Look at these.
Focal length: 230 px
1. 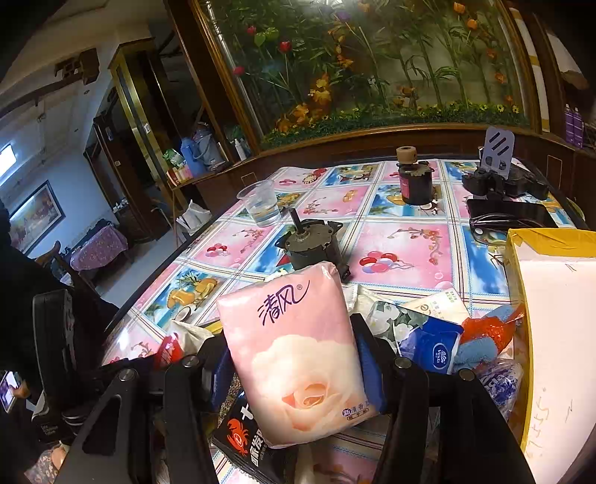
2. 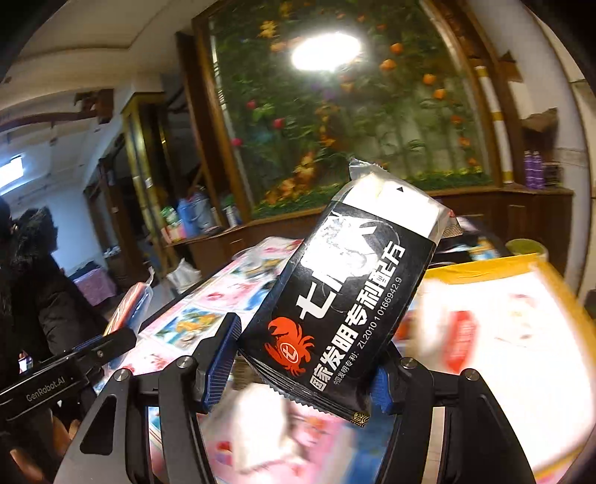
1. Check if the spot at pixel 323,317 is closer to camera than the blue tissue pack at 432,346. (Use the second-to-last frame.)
yes
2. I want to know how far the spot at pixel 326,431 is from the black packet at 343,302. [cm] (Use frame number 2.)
17.8
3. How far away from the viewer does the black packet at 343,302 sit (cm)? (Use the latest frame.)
8.5
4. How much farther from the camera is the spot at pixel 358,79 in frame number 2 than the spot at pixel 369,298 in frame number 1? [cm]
86.2
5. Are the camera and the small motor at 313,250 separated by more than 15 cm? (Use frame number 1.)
yes
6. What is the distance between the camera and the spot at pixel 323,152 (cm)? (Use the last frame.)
137.2
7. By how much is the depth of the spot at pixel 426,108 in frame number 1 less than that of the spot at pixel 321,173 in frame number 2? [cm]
57.8
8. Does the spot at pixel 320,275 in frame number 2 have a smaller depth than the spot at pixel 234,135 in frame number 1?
yes
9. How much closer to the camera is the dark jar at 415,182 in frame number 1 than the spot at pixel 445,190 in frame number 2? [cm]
77.8
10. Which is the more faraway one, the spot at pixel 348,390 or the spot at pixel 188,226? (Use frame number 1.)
spot at pixel 188,226
